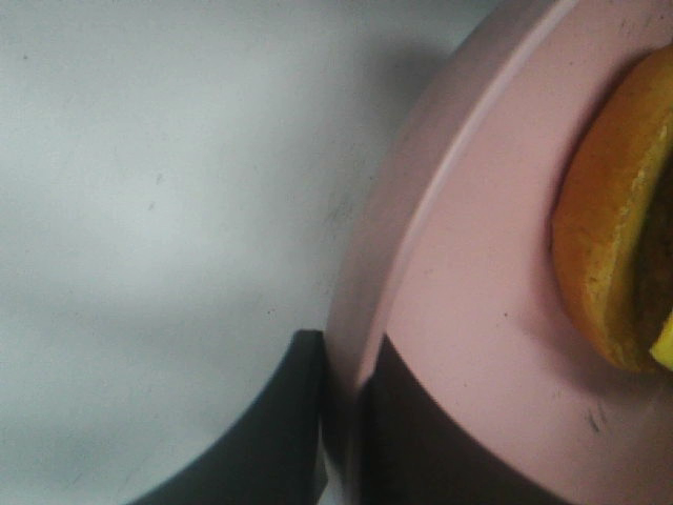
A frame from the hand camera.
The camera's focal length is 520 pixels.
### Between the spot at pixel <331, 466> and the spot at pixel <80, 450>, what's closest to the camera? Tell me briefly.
Closer: the spot at pixel <331, 466>

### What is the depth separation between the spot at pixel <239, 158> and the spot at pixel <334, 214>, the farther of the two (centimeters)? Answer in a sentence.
That's about 3.0cm.

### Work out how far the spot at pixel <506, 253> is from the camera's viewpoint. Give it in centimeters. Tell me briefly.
Roughly 14.1cm.

